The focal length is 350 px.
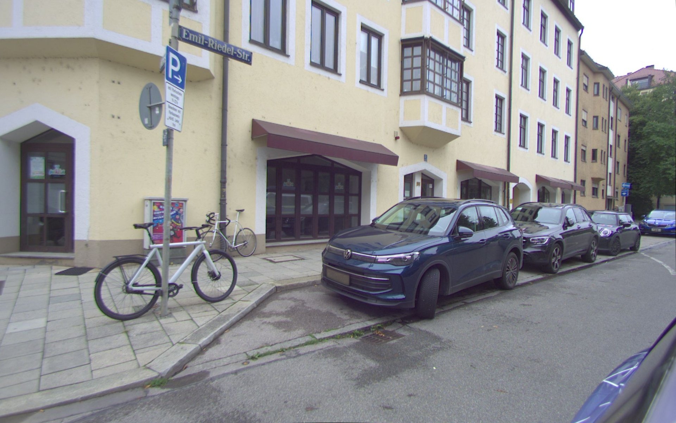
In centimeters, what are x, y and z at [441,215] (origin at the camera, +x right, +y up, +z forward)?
(238, -16, 771)

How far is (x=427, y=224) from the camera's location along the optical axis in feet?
23.2

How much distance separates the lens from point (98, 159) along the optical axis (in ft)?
21.6

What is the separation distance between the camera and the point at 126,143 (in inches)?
270

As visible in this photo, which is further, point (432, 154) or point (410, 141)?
point (432, 154)

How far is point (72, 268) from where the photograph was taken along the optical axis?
6345 mm

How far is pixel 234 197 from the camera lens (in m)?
8.40

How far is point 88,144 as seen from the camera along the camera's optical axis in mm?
6580

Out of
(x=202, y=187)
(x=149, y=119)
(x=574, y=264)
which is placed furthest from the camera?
(x=574, y=264)

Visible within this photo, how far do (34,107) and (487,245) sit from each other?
8633 mm

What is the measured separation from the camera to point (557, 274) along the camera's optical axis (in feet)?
26.7

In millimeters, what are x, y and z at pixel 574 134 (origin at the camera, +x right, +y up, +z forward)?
(18013, 5261, 26128)

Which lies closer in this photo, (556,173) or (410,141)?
(410,141)

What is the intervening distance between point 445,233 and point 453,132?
9.39 meters

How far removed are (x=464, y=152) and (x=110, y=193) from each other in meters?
13.8

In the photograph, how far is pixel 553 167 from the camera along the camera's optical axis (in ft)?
76.5

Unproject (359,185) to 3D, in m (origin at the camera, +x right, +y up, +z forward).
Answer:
(0.88, 0.72, 11.89)

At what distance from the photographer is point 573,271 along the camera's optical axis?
27.1 ft

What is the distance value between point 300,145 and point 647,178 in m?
53.8

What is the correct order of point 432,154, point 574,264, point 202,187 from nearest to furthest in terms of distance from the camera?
point 202,187
point 574,264
point 432,154

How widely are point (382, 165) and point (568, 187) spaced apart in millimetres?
21285

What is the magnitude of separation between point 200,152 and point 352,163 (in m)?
5.00

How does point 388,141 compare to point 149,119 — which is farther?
point 388,141
